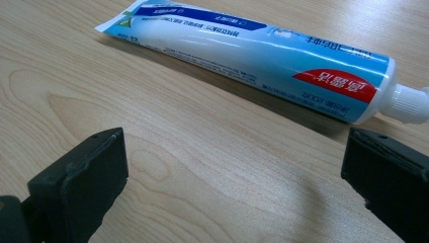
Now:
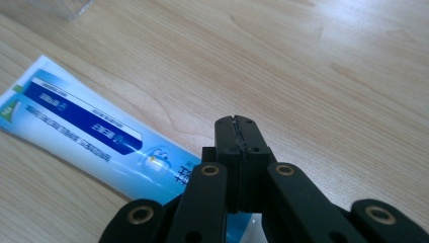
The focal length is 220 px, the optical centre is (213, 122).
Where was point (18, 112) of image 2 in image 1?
[135, 22]
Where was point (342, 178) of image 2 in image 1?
out of view
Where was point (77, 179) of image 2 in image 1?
[184, 79]
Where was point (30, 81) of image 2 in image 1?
[140, 7]
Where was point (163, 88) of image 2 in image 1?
hidden
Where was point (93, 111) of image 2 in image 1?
[212, 11]
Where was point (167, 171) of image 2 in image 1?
[297, 37]
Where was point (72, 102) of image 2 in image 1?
[189, 8]
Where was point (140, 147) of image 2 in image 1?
[265, 26]
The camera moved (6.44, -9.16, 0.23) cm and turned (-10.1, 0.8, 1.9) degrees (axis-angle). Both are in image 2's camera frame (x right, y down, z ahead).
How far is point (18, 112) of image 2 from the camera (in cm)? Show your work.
In image 1: (135, 22)
Lens distortion: small
Without the rotation = (135, 22) rotated by (10.1, -0.8, -1.9) degrees = (119, -27)
Parallax in y = -27 - 112 = -139 px
Pixels from centre = -27 - 122 = -149 px
Depth = (focal length * move down - pixels from centre * move ahead) / parallax = (220 * (-9.16) - (-149) * 0.23) / (-139) = (-2015.2 - (-34.27)) / (-139) = -1980.93 / (-139) = 14.3 cm
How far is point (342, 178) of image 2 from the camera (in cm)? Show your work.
In image 1: out of view, so can't triangulate
Depth ≈ 13.8 cm
